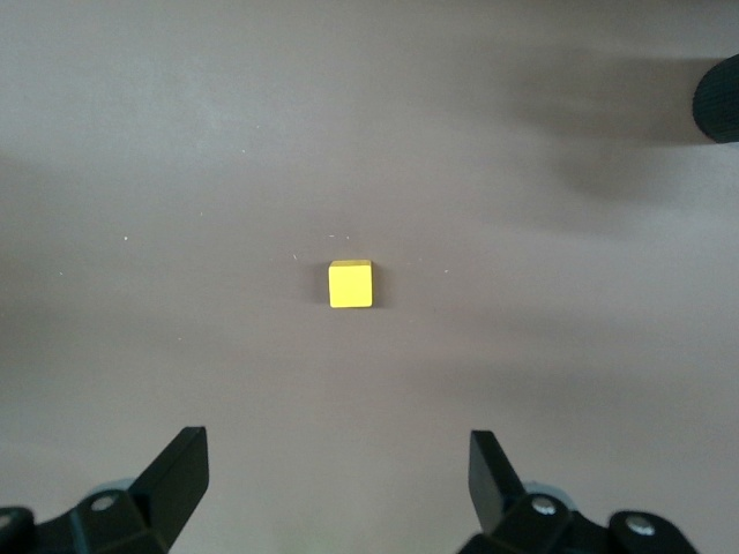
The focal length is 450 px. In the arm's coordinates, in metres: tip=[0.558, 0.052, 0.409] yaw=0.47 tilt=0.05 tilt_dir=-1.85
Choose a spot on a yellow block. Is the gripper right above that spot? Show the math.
Yellow block: at (350, 276)
Going straight down, the gripper lands at: (371, 282)
Error right in the image ≈ -0.024 m
Error up in the image ≈ 0.008 m
Image right, in the arm's axes = (cos(yaw), sin(yaw)) = (cos(0.47), sin(0.47)) = (0.892, 0.453)
Image up, in the arm's axes = (-sin(yaw), cos(yaw)) = (-0.453, 0.892)
Move = error right × image right + error up × image up = -0.024 × (0.892, 0.453) + 0.008 × (-0.453, 0.892) = (-0.025, -0.004) m
New position = tip + move = (0.558, 0.052) + (-0.025, -0.004) = (0.533, 0.048) m
Length of the move = √((-0.025)² + (-0.004)²) = 0.025 m
Lined up (within 0.02 m)? 0.025 ≥ 0.02, so no
